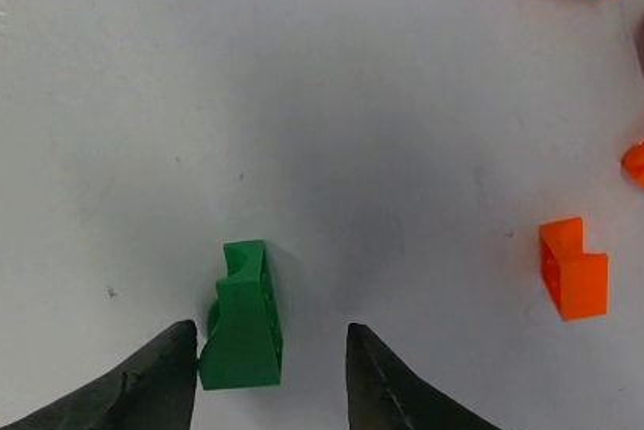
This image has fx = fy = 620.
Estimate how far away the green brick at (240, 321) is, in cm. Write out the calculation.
Actual span: about 3.4 cm
Opposite edges: (240, 241), (240, 388)
Span in the image = 388 - 241 = 147 px
Depth = focal length * actual span / span in the image = 620 * 3.4 / 147 = 14.3 cm
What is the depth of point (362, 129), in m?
0.13
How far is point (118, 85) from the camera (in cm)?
12.2
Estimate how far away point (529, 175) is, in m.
0.13
